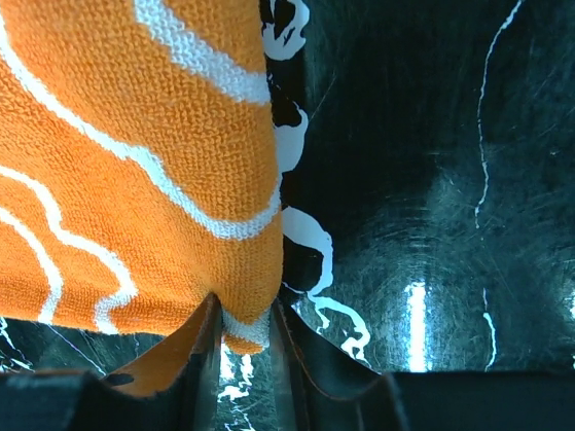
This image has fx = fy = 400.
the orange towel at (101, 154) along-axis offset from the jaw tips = 1.3 cm
